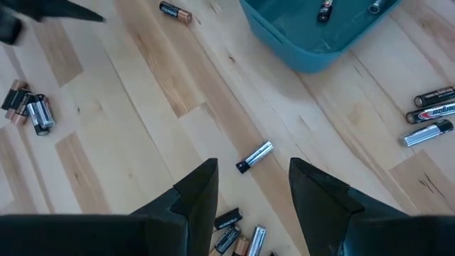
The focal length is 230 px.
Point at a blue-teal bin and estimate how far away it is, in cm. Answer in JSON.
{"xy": [308, 42], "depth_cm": 28.9}
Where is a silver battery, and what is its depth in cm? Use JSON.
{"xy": [258, 238], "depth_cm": 25.5}
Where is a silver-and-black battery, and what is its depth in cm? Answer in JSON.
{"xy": [263, 151], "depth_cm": 27.3}
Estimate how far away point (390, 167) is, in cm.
25.4
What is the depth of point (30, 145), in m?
0.337
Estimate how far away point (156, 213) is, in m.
0.059
